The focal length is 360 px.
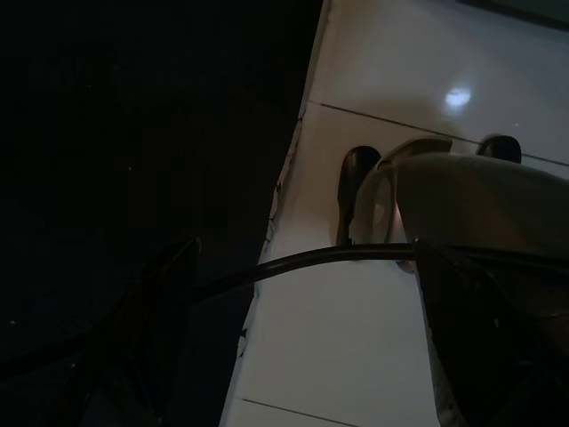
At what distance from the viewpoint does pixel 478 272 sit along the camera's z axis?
8.1cm

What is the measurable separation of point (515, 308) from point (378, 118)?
0.546 metres

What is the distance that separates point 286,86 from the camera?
544 millimetres

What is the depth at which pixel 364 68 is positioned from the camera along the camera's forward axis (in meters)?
0.574

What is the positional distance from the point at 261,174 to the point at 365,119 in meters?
0.190

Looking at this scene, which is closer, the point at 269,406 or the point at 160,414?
the point at 160,414

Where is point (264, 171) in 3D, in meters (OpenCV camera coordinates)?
(-0.036, -0.059, 0.564)

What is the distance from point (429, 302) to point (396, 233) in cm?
13.8

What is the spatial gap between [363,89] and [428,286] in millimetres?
530

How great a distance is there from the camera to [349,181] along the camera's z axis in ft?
1.873

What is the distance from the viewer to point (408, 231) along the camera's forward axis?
196 millimetres

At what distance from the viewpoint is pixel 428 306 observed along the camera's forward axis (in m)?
0.097

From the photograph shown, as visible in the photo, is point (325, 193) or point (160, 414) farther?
point (325, 193)

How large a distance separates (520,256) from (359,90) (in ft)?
1.640

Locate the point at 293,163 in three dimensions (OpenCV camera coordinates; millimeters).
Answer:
(10, -75, 590)

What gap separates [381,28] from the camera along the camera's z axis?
0.561 m

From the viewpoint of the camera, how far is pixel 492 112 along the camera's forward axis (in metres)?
0.572

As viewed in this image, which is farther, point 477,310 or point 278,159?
point 278,159

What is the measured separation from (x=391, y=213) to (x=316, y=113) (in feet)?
1.226

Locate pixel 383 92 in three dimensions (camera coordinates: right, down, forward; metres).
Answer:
(0.153, -0.185, 0.577)

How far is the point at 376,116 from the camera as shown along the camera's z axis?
582 millimetres
